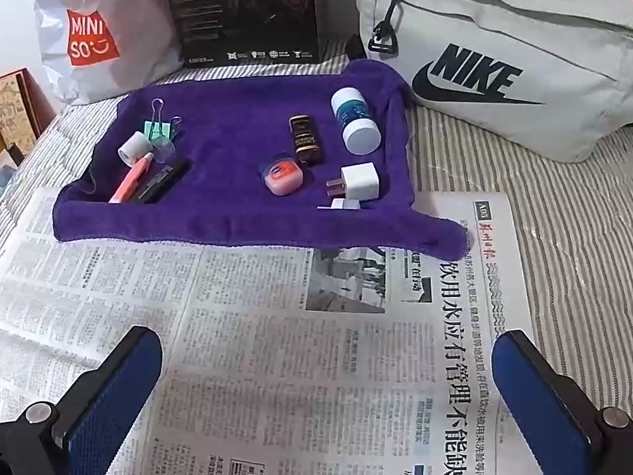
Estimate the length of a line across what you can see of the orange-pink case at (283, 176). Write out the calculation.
Real size ≈ 3.5 cm
Endpoints: (267, 188), (300, 166)
Size in the image = √((300 − 267)² + (188 − 166)²) = 40 px
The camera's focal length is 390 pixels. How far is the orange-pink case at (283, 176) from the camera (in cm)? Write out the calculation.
Depth = focal length × real size ÷ size in the image = 390 × 3.5 ÷ 40 = 34.1 cm
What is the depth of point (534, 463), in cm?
19.8
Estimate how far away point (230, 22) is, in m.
0.476
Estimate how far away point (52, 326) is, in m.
0.280
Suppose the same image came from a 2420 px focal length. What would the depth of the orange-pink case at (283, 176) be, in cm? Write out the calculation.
Depth = focal length × real size ÷ size in the image = 2420 × 3.5 ÷ 40 = 211.8 cm
